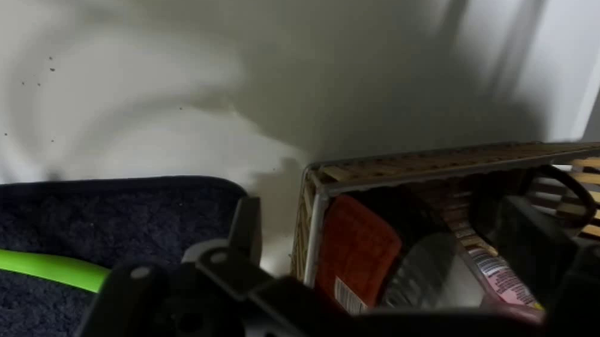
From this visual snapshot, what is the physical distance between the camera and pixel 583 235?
39.0cm

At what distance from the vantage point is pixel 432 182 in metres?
0.356

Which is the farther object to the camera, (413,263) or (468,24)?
(468,24)

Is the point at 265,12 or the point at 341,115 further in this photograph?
the point at 341,115

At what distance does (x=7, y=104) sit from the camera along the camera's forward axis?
0.204m

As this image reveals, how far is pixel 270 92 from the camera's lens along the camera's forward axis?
0.265 m

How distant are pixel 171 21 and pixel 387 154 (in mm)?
182

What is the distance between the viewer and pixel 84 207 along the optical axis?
0.764ft

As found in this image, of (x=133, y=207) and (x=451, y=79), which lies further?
(x=451, y=79)

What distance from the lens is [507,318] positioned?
9.5cm

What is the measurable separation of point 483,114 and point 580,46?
0.373 feet

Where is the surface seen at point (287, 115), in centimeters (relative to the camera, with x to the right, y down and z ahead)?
(-0.8, -3.4, 27.7)

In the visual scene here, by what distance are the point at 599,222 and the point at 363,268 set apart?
0.795 feet

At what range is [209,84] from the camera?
9.65 inches

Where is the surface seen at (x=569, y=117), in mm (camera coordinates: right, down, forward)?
(259, -49, 422)

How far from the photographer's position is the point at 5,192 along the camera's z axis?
216 mm

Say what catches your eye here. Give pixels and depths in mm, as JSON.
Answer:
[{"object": "dark cloth", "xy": [92, 215], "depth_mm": 236}]

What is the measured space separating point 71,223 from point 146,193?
0.040m
